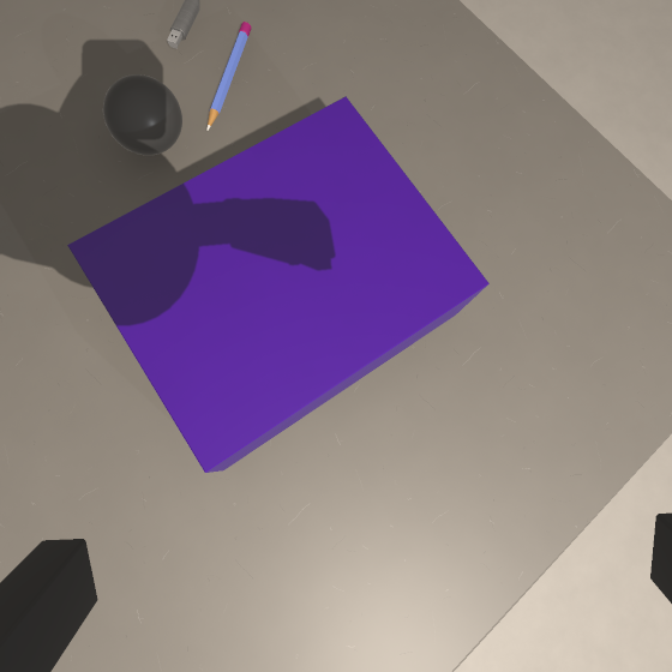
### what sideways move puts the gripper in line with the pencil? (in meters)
0.104 to the left

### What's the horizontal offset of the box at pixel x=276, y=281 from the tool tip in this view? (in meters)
0.047 to the left

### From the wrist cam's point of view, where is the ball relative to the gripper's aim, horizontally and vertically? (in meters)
0.151 to the left, 0.128 up

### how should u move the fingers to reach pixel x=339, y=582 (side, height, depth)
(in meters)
0.008 to the left, 0.185 down, 0.218 forward

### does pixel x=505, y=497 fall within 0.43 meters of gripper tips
yes

